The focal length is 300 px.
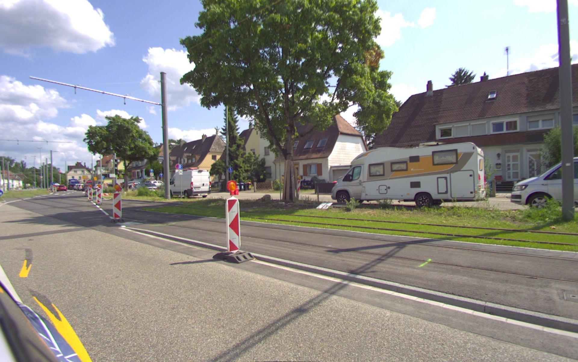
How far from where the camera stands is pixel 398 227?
363 inches

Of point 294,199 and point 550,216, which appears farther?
point 294,199

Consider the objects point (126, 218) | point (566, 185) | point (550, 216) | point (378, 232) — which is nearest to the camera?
point (378, 232)

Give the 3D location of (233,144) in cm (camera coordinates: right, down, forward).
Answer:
(-624, -420, 3644)

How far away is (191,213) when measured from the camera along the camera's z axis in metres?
14.9

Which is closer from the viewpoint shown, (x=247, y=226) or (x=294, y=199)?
(x=247, y=226)

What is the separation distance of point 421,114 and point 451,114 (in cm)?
265

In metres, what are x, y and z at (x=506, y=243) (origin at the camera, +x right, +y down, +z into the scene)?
(4.88, 1.35, 6.61)

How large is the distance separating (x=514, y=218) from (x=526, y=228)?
4.49 feet

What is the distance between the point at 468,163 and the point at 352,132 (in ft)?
82.9

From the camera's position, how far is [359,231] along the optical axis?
8.77m

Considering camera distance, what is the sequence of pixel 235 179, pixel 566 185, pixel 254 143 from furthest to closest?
pixel 254 143
pixel 235 179
pixel 566 185

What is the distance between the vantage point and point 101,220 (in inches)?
528

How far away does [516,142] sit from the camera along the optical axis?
22.0 meters

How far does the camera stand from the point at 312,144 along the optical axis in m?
36.1

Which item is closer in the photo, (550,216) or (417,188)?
(550,216)

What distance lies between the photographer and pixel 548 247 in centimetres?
623

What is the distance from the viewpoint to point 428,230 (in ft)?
28.8

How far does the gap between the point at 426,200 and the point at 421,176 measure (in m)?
1.03

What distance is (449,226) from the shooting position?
9243 mm

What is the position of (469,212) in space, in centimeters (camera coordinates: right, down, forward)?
(662, 113, 1078)

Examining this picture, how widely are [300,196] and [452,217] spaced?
7505 mm

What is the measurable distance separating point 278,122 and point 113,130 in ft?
93.7
